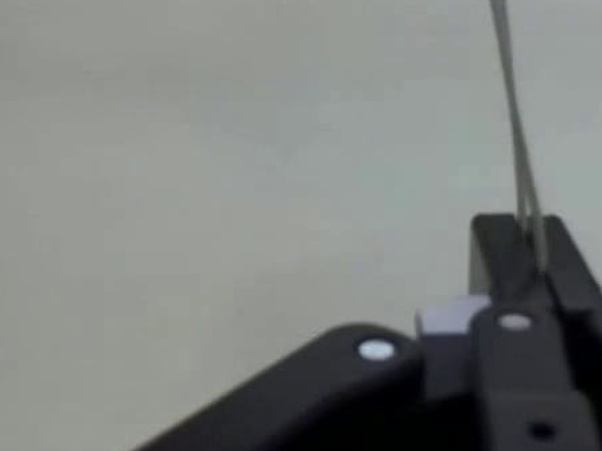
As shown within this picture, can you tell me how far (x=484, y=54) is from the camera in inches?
8.96

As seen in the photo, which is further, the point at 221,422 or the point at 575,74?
the point at 575,74

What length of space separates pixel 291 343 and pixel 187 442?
0.330 ft

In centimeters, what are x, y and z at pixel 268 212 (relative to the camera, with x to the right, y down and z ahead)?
(-0.7, -0.3, 21.6)

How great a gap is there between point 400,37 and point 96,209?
0.08 m

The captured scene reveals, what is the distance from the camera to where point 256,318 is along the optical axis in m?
0.21

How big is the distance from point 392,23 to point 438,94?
0.85 inches

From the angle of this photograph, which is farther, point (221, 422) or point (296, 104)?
point (296, 104)

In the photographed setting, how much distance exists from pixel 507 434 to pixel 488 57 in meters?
0.14

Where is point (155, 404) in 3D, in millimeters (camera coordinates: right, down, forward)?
(-29, 36, 202)

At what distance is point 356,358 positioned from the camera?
11.9 centimetres

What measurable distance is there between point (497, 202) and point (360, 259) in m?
0.03

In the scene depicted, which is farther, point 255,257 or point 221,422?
point 255,257

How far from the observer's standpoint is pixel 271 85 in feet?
0.74

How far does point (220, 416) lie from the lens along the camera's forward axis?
110 millimetres

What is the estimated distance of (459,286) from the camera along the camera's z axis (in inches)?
8.24

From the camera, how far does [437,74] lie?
0.741 feet

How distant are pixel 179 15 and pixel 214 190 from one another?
0.05m

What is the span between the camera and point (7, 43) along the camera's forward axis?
0.23 meters

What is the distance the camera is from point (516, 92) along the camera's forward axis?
0.22 meters

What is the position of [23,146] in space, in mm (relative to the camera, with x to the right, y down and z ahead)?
(-62, -18, 223)
